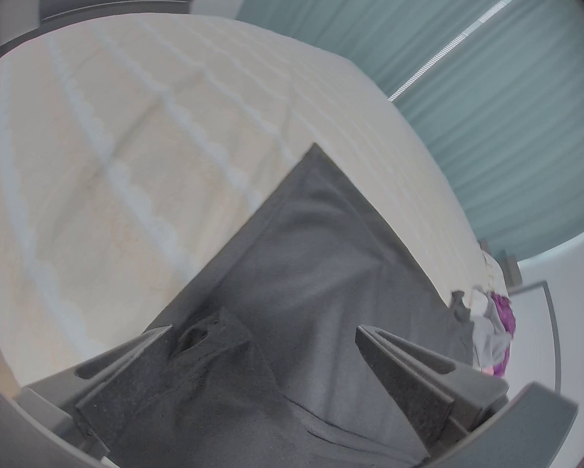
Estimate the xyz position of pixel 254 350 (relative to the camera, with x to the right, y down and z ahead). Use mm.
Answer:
(-23, 75, 111)

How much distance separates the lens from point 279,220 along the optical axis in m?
0.161

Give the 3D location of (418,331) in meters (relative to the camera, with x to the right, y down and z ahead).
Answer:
(0.175, 0.130, 0.225)

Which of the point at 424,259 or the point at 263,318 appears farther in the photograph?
the point at 424,259

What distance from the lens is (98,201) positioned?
0.287ft

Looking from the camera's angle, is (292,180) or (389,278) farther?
(389,278)

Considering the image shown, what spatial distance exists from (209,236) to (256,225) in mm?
38

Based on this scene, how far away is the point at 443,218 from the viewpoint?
518mm

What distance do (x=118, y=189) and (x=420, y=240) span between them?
42.9 cm

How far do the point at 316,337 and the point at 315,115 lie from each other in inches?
11.83

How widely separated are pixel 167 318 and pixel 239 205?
95 mm

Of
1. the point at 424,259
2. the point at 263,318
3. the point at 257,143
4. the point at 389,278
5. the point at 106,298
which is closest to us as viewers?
the point at 106,298

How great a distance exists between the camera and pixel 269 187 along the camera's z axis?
0.559 feet

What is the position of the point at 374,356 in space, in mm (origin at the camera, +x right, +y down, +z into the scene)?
(37, 53, 74)

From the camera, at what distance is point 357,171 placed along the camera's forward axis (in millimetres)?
277

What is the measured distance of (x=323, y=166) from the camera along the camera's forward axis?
0.735 ft

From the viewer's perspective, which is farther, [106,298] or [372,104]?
[372,104]

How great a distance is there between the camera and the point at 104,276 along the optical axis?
0.261 ft

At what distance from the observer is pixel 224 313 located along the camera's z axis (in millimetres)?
111

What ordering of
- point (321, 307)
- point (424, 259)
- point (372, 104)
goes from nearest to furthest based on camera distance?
point (321, 307)
point (424, 259)
point (372, 104)

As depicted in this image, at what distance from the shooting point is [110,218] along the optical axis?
9.0cm

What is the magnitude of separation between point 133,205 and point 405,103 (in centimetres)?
157.7

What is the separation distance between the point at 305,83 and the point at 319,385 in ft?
1.490
